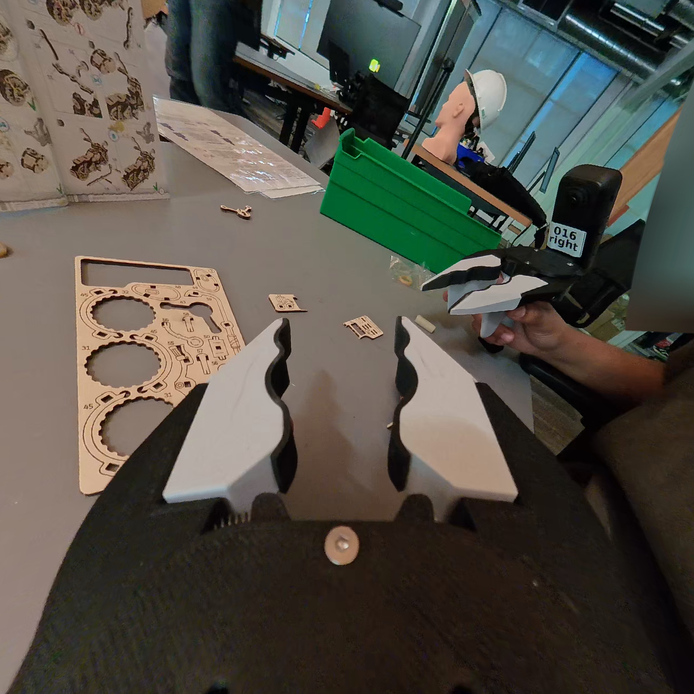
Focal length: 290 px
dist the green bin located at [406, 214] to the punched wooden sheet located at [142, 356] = 15.8 inches.
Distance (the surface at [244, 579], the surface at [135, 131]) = 13.9 inches.
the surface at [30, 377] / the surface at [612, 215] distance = 121.3 inches.
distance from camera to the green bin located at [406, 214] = 17.5 inches.
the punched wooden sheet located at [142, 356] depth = 6.9 inches.
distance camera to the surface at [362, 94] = 105.0 inches.
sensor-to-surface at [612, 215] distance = 84.7 inches.
